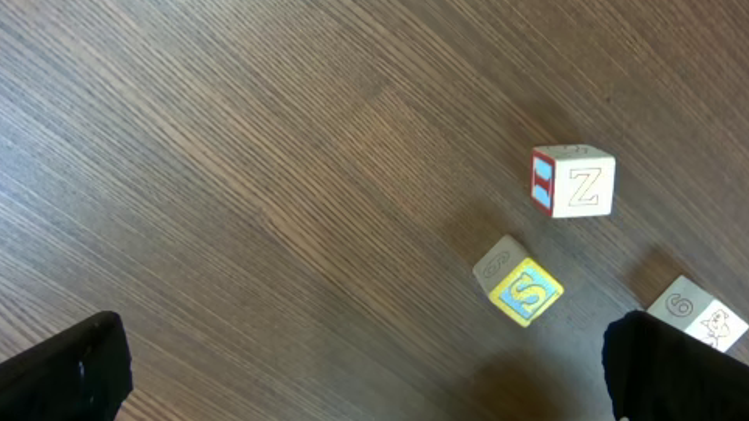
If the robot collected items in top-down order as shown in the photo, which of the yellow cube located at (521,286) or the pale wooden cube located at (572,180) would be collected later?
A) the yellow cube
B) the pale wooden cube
A
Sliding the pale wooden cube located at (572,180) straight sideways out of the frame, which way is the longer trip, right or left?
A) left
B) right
A
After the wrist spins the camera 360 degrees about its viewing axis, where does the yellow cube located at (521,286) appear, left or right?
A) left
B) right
B
